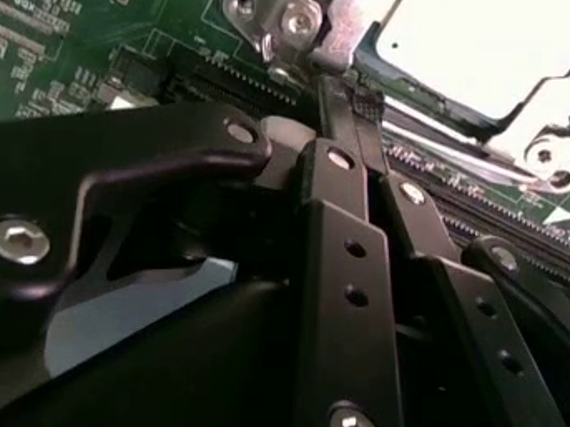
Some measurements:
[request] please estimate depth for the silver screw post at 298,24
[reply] roughly 14.4 cm
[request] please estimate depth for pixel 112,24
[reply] roughly 15.1 cm
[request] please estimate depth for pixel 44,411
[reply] roughly 6.2 cm
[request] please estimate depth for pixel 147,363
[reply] roughly 7.2 cm
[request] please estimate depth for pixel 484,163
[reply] roughly 16.6 cm
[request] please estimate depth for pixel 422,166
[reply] roughly 17.2 cm
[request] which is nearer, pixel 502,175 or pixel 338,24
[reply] pixel 338,24
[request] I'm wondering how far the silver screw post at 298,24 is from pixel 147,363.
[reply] roughly 9.4 cm
